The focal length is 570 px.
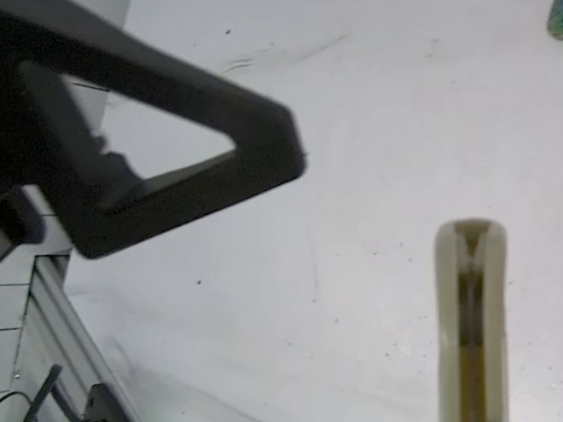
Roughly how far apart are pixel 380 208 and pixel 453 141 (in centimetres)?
6.0

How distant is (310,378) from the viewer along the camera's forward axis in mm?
373

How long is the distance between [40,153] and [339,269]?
220mm

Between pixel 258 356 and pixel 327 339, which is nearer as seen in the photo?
pixel 327 339

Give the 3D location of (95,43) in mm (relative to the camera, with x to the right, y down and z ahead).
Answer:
(-34, -31, 139)

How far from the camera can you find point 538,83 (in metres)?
0.260

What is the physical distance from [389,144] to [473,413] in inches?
10.68

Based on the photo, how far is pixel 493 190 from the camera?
27.5 centimetres

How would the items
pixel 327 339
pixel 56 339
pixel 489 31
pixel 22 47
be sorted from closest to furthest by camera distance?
pixel 22 47, pixel 489 31, pixel 327 339, pixel 56 339

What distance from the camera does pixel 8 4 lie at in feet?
0.474

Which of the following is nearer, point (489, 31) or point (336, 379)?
point (489, 31)

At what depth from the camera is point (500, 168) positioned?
27.3cm

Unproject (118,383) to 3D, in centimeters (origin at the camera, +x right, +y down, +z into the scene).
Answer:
(-13.4, 14.5, 57.2)

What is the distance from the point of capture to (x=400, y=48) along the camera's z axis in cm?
33.6

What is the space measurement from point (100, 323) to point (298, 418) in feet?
0.943

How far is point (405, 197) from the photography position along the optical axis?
0.322 meters

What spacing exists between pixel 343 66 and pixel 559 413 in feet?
0.773

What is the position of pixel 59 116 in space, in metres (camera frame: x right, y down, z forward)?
(-0.047, -0.019, 0.160)

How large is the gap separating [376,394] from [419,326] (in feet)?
0.162

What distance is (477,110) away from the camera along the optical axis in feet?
0.945

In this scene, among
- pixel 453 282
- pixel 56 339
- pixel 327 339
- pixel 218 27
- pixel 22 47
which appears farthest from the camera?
pixel 56 339

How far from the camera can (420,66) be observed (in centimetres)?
32.3
